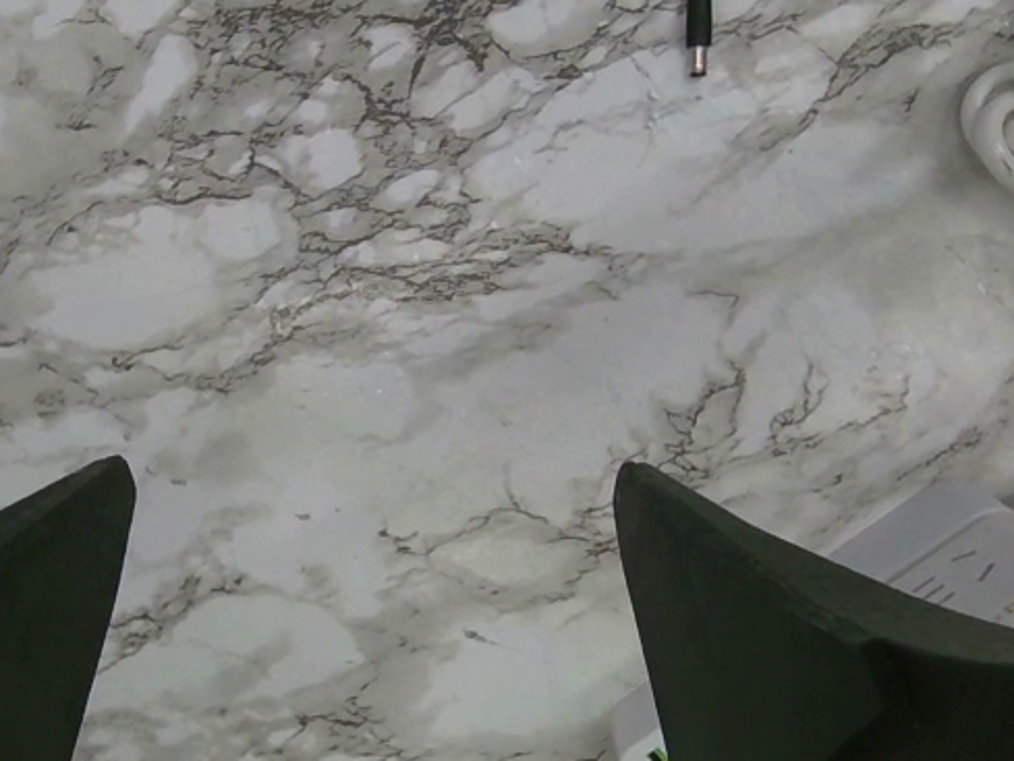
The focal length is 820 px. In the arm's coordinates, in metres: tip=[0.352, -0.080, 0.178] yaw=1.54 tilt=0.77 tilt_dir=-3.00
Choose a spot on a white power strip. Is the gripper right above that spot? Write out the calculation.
White power strip: at (948, 546)
Going straight down, the gripper lands at: (462, 376)
Offset right in the image ~ 0.160 m
Offset up in the image ~ -0.047 m
Image right, in the arm's axes = (cos(yaw), sin(yaw)) = (cos(1.54), sin(1.54)) = (0.031, 1.000)
Image up, in the arm's axes = (-sin(yaw), cos(yaw)) = (-1.000, 0.031)
Move = offset right * image right + offset up * image up = 0.160 * (0.031, 1.000) + (-0.047) * (-1.000, 0.031) = (0.052, 0.159) m
New position = tip + move = (0.352, -0.080) + (0.052, 0.159) = (0.404, 0.079) m
Length of the move = sqrt(0.052**2 + 0.159**2) = 0.167 m
Lined up (within 0.02 m)? 0.167 >= 0.02, so no
